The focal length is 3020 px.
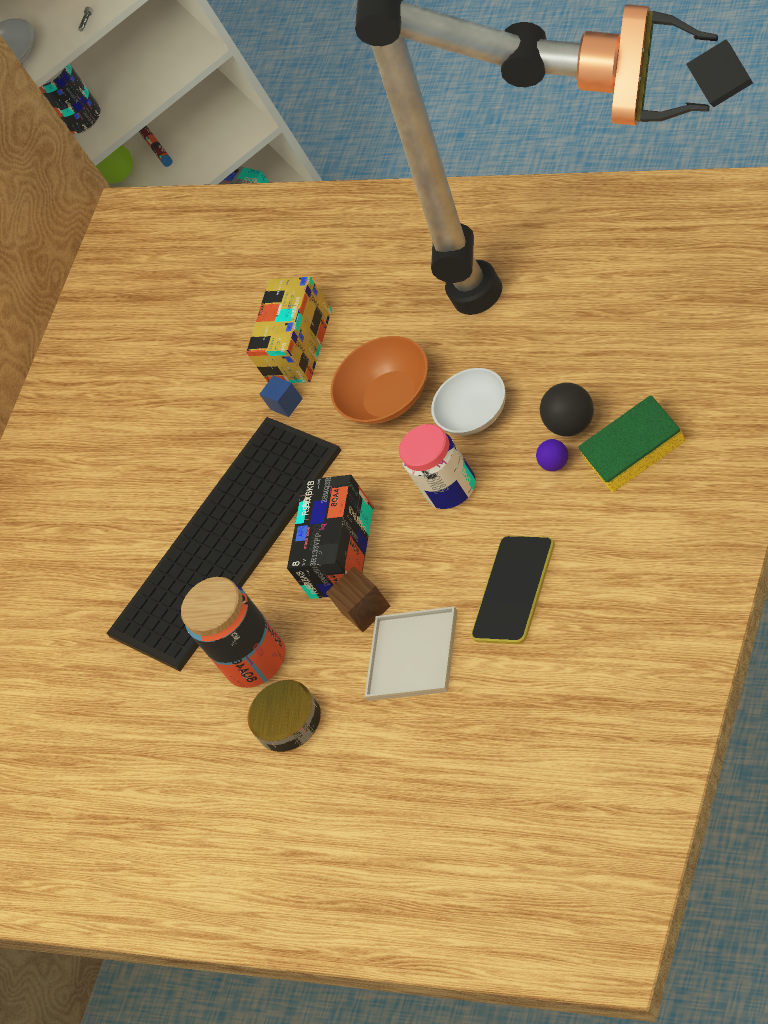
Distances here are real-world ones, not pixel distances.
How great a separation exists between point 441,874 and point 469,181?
1.052m

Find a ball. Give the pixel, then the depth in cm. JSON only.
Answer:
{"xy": [566, 409], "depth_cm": 369.1}

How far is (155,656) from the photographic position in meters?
3.793

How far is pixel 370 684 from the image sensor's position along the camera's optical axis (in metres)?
3.643

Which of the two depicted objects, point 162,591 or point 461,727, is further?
point 162,591

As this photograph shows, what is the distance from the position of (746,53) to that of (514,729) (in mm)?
1754

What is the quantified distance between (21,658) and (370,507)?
19.75 inches

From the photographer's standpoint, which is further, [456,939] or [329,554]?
[329,554]

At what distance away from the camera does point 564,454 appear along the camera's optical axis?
12.126 ft

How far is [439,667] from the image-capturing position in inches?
142.42

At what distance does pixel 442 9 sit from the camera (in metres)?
5.252

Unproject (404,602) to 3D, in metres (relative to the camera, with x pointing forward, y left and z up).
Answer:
(3.699, -0.025, -0.111)

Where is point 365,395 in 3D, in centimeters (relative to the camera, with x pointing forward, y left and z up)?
(391.2, 2.4, 15.1)

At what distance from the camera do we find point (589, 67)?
3.569 meters

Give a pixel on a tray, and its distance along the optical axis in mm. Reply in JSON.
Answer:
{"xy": [411, 654], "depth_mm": 3645}

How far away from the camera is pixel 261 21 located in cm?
542.6

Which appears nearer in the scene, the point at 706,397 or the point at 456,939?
the point at 456,939

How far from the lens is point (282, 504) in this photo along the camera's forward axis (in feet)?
12.616

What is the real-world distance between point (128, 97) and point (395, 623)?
124.7cm
